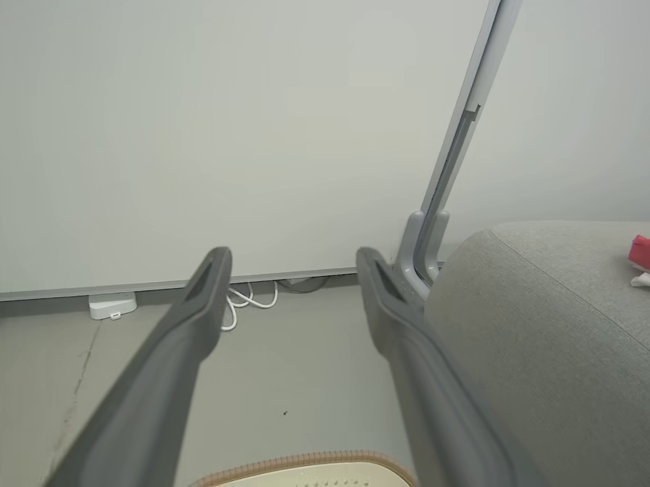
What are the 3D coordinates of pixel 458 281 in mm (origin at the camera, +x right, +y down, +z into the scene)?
(234, 66, 595)

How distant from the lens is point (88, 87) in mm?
469

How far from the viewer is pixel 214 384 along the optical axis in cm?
60.1

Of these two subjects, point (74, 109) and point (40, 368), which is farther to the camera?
point (40, 368)

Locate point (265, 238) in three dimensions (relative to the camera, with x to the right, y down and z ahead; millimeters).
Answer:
(-131, -11, 725)

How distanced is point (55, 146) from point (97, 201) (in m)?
0.11

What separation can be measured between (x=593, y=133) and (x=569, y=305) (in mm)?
707

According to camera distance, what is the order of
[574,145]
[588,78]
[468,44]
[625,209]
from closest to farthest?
[468,44] → [588,78] → [574,145] → [625,209]

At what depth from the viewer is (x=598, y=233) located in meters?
0.56

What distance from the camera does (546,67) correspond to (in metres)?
0.72

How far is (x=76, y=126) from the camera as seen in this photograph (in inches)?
19.27

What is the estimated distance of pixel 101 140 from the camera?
514 mm

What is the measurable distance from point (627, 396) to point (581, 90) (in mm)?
744

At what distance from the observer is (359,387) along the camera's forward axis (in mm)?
652

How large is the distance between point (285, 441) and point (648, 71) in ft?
3.93

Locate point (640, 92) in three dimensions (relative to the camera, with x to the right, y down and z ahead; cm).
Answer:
(82.4, -39.4, 85.4)

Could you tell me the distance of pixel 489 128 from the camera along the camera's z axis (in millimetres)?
766

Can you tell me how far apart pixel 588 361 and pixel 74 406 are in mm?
740

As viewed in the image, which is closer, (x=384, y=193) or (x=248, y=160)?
(x=248, y=160)

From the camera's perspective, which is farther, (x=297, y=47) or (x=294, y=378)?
(x=294, y=378)

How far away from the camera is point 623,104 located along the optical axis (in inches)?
33.83

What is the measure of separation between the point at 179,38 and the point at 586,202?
3.877 feet

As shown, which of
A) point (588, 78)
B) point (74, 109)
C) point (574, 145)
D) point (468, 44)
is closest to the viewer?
point (74, 109)
